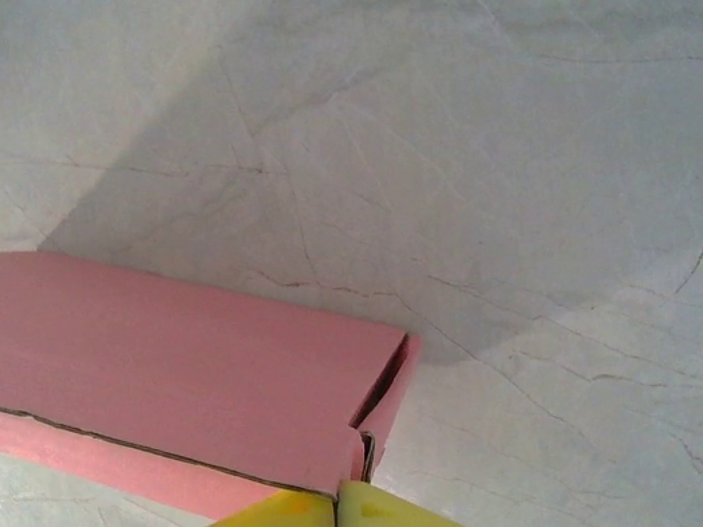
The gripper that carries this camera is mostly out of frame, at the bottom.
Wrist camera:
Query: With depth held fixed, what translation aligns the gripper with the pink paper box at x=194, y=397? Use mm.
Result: 31 millimetres to the left, 3 millimetres up.
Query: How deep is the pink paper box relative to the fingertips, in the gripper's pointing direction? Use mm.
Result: 29 millimetres.
